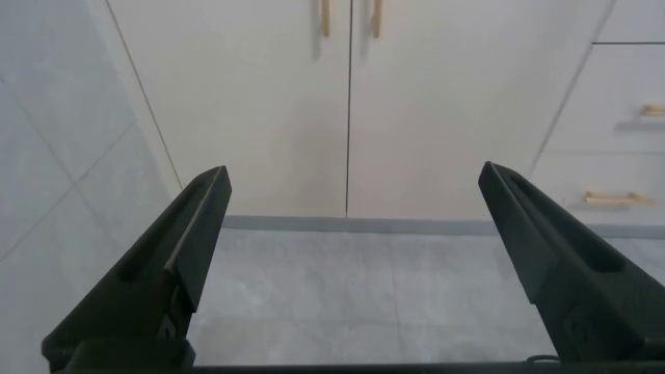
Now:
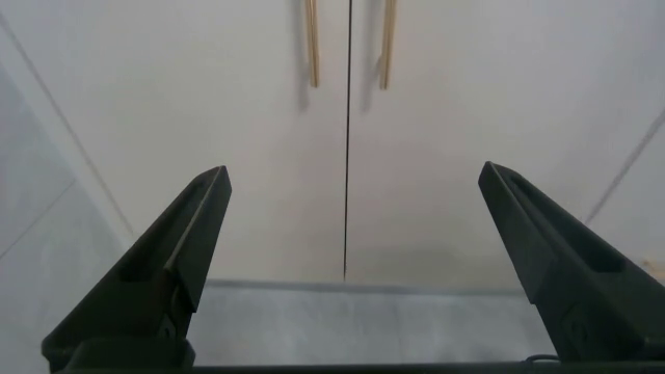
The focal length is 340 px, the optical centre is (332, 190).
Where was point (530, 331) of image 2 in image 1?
[501, 262]
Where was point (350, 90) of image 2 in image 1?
[352, 41]
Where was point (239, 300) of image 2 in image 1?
[257, 238]
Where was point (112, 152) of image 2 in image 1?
[172, 92]
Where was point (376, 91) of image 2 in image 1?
[372, 42]
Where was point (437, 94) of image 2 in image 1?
[415, 44]
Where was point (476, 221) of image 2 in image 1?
[451, 156]
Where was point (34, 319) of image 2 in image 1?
[114, 214]
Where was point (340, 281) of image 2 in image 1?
[342, 216]
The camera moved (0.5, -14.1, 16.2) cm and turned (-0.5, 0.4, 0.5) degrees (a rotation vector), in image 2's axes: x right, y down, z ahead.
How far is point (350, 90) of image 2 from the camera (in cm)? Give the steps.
Same point in image 1: (352, 41)
Lens distortion: small
Without the rotation = (352, 41) rotated by (0.5, -0.4, -0.5) degrees = (348, 37)
Disparity in y = 37 - 90 = -53 px
Pixels from centre = 37 - 190 = -153 px
Depth = (focal length * move down - pixels from centre * move ahead) / disparity = (340 * (-14.1) - (-153) * 16.2) / (-53) = (-4794 - (-2478.6)) / (-53) = -2315.4 / (-53) = 43.7 cm
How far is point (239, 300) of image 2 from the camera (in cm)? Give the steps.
Same point in image 1: (257, 238)
Lens distortion: small
Without the rotation = (257, 238) rotated by (0.5, -0.4, -0.5) degrees = (255, 236)
Disparity in y = 236 - 300 = -64 px
Pixels from centre = 236 - 190 = 46 px
Depth = (focal length * move down - pixels from centre * move ahead) / disparity = (340 * (-14.1) - 46 * 16.2) / (-64) = (-4794 - 745.2) / (-64) = -5539.2 / (-64) = 86.5 cm
